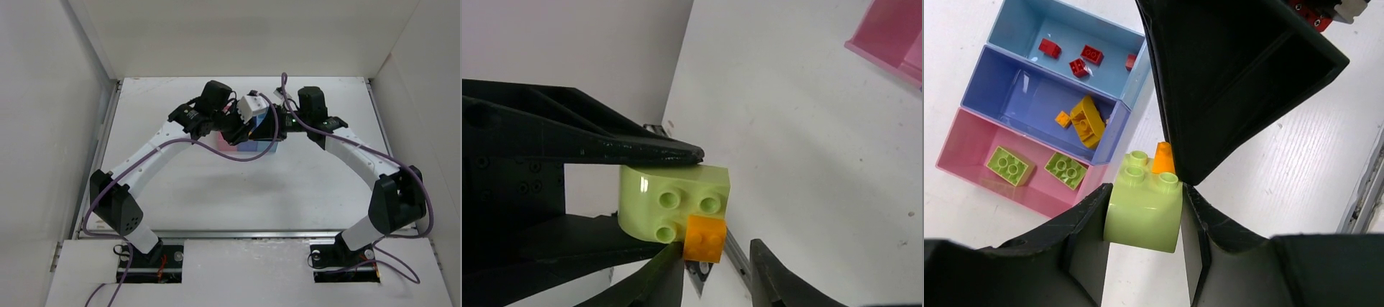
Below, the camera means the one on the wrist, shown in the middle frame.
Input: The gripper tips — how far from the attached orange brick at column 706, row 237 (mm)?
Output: 13 mm.
